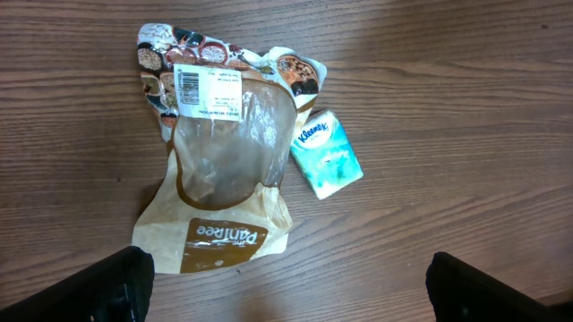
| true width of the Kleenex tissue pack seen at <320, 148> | 0.05 m. |
